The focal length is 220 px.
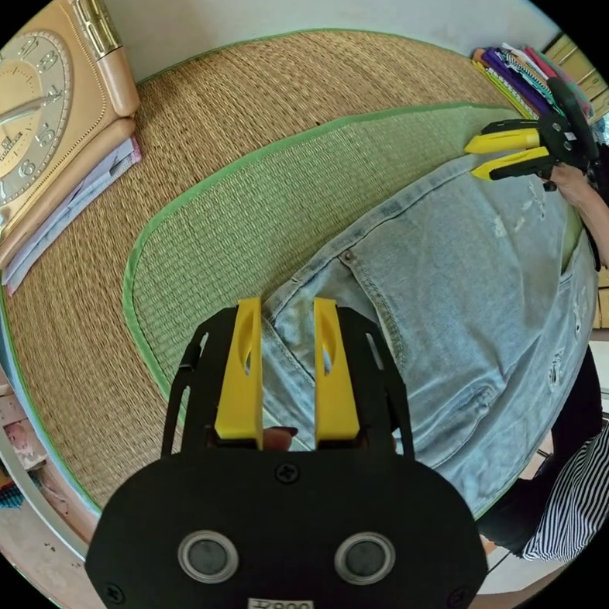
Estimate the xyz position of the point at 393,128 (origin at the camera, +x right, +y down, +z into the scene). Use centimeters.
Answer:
(14.8, -28.0, 26.8)

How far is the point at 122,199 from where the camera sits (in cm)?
21.4

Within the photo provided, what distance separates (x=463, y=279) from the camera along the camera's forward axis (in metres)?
0.257

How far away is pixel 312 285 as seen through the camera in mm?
211

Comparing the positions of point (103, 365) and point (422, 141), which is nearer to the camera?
point (103, 365)

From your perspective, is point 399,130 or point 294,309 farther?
point 399,130

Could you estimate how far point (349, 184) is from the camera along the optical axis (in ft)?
0.821

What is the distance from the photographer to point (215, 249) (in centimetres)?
22.7

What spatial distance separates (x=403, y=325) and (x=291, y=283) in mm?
133

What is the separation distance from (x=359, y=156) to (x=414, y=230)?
0.409ft

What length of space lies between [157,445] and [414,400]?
33.2 cm

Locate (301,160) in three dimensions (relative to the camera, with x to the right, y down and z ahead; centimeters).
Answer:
(-0.1, -18.3, 24.5)

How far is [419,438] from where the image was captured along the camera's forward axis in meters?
0.235

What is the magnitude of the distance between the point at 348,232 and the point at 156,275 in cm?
22.4

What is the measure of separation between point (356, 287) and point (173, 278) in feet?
0.662

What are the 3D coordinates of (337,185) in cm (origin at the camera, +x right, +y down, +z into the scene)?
(4.2, -14.7, 24.9)

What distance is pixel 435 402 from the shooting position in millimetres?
238

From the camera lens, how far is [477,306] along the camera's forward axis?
26.0 cm

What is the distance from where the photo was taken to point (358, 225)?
0.762ft

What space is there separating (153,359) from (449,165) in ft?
1.639

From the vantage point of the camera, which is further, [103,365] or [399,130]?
[399,130]
